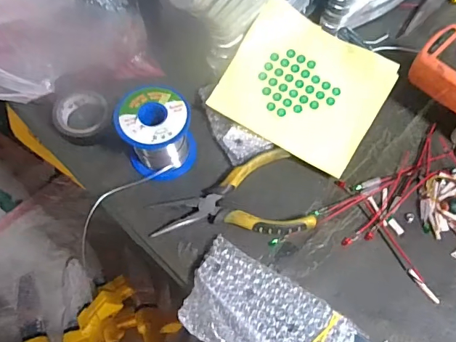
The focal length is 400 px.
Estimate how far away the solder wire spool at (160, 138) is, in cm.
38.1
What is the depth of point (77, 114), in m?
0.401
